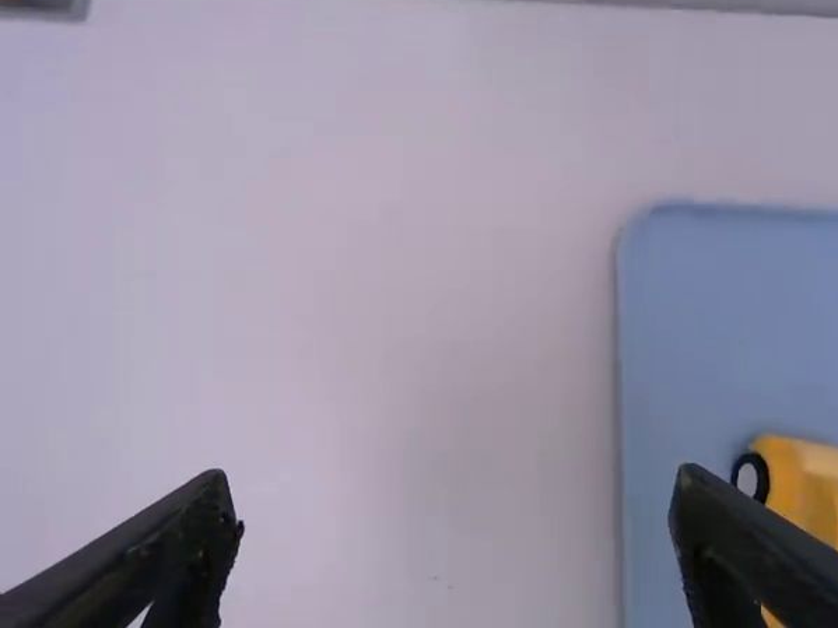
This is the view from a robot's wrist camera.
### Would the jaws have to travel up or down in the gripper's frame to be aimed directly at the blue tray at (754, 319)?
down

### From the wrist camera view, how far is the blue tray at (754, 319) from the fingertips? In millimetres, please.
276

